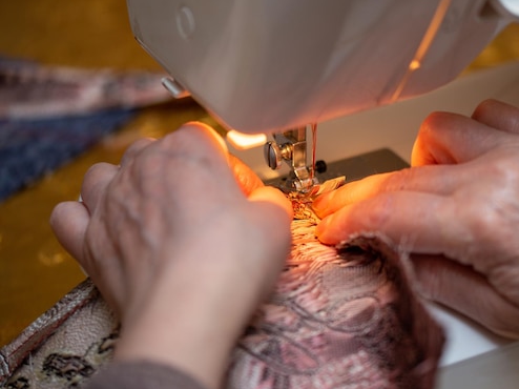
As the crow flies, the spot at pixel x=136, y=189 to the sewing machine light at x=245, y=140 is 3 inches.
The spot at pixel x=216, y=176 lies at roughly 23 inches from the camera.
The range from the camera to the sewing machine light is 25 inches.
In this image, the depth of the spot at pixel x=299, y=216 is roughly 27 inches.
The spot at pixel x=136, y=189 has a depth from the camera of 24 inches.
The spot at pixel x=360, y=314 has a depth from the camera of 24 inches.
